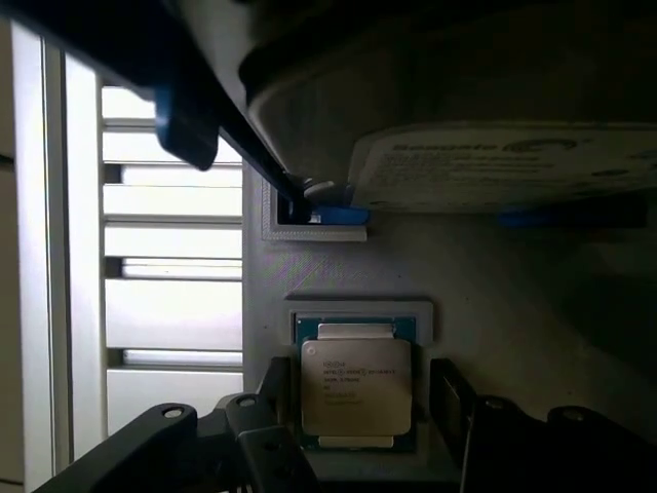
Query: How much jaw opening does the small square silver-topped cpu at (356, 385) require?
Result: 0.041 m.
